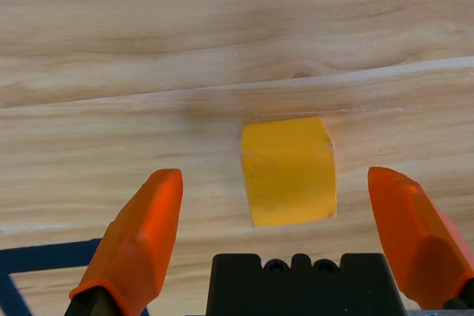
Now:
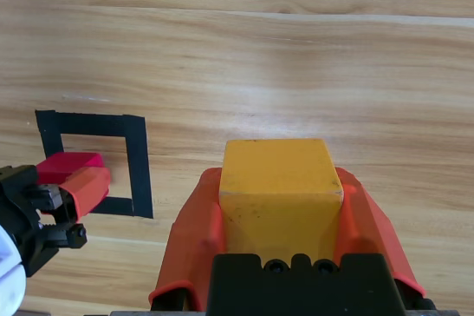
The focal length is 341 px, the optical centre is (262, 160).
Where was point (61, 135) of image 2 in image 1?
[11, 276]
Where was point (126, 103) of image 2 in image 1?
[92, 226]
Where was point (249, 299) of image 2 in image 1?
on the gripper
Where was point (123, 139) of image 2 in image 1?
hidden
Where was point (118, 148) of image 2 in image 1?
hidden
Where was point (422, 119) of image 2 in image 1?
out of view
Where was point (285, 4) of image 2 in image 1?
[302, 65]
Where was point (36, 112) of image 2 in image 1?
out of view
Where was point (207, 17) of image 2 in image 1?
[187, 99]
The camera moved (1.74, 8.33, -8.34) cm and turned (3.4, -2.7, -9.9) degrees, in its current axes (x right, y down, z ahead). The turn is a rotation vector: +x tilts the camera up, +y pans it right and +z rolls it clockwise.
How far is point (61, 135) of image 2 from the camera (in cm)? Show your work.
In image 1: (11, 276)
Lens distortion: small
With the camera's turn undone = (11, 276) rotated by (-3.4, 2.7, 9.9) degrees = (13, 251)
Disparity in y = 251 - 135 = 116 px
Pixels from centre = 251 - 160 = 91 px
Depth = (focal length * move down - pixels from centre * move ahead) / disparity = (341 * 8.33 - 91 * (-8.34)) / 116 = (2840.53 - (-758.94)) / 116 = 3599.47 / 116 = 31.0 cm
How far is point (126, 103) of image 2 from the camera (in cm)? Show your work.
In image 1: (92, 226)
Lens distortion: small
With the camera's turn undone = (92, 226) rotated by (-3.4, 2.7, 9.9) degrees = (100, 217)
Disparity in y = 217 - 103 = 114 px
Pixels from centre = 217 - 160 = 57 px
Depth = (focal length * move down - pixels from centre * move ahead) / disparity = (341 * 8.33 - 57 * (-8.34)) / 114 = (2840.53 - (-475.38)) / 114 = 3315.91 / 114 = 29.1 cm
